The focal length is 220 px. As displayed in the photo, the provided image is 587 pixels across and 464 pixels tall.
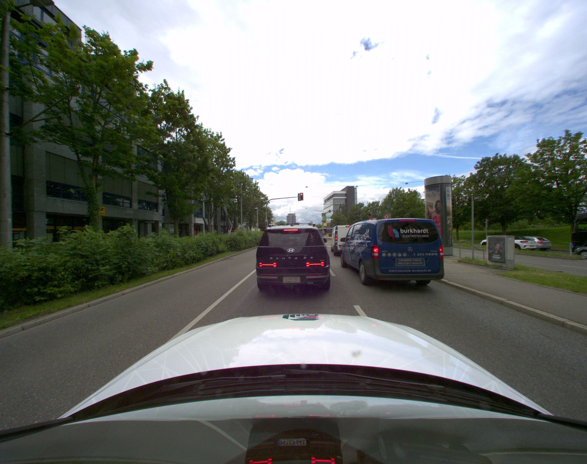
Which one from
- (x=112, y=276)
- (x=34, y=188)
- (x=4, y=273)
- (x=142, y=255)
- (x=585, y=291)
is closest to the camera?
(x=4, y=273)

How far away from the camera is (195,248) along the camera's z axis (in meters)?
11.5

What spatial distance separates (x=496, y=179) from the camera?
3123cm

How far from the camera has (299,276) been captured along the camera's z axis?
4.94 metres

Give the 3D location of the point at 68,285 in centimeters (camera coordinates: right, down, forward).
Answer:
(-554, 131, 532)

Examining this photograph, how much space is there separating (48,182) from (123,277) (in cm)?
1251

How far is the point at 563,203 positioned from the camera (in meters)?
21.3

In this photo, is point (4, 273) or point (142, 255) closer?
point (4, 273)

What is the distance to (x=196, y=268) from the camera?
33.7 ft

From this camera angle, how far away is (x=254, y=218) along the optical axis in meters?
50.7

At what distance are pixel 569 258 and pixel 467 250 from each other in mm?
6555

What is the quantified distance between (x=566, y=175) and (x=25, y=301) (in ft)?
117

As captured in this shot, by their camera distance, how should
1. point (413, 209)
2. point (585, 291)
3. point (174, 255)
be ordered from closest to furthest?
point (585, 291) < point (174, 255) < point (413, 209)

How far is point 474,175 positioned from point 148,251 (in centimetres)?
4308

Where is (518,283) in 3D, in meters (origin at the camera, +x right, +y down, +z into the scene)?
(5.77, 1.35, 5.74)

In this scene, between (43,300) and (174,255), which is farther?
(174,255)

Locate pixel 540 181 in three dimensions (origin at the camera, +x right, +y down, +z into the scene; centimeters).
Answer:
(2487, -502, 2254)

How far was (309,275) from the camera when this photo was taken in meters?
5.02

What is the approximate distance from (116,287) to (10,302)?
77.6 inches

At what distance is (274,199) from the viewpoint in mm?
29044

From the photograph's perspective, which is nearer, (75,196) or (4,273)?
(4,273)

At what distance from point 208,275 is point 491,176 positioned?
40104mm

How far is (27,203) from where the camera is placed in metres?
12.8
